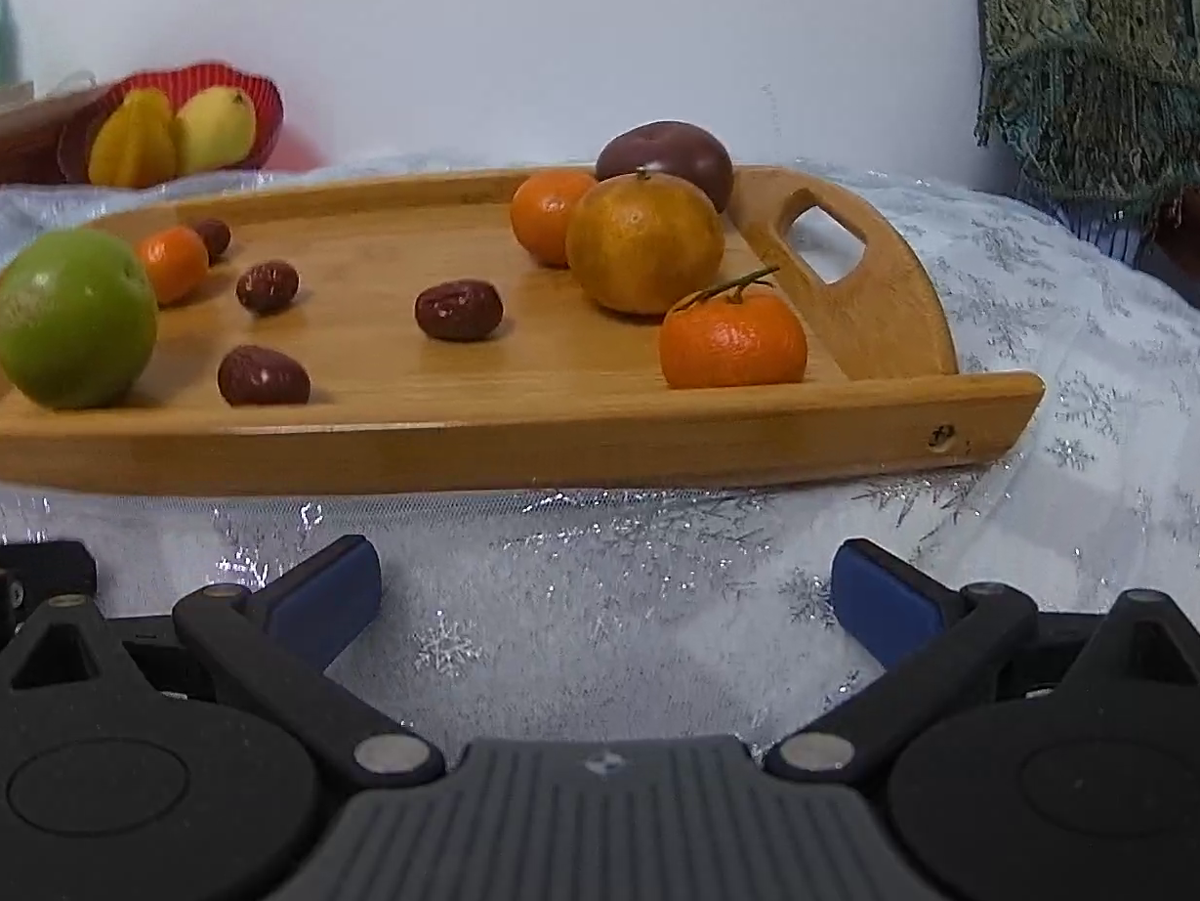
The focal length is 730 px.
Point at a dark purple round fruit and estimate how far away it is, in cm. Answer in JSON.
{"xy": [678, 150], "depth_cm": 30.6}
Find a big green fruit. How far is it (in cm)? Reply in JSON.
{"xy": [76, 299], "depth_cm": 16.4}
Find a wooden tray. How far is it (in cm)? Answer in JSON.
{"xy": [885, 343], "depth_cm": 20.1}
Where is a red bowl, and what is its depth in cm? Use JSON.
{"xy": [76, 167], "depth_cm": 47.5}
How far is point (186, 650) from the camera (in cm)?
7.2
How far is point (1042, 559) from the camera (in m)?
0.150
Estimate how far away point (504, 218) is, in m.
0.350
